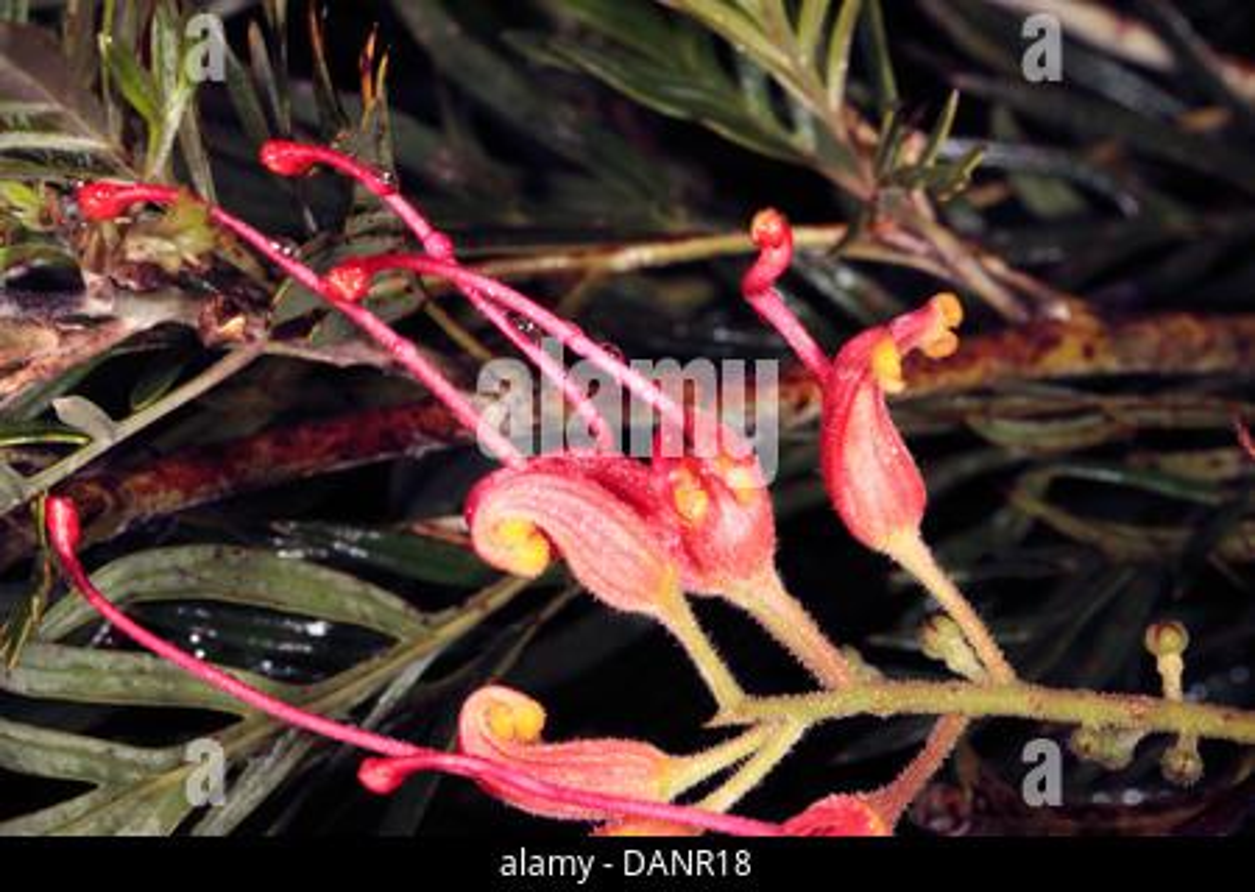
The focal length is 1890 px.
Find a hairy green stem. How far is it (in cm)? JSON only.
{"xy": [701, 650], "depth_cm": 7.1}
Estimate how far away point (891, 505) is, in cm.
7.2
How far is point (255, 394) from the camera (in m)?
0.09
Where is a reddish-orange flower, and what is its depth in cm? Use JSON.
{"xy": [871, 427], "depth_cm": 7.0}
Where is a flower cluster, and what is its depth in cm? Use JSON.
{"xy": [617, 525], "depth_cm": 7.0}
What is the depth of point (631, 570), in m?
0.07
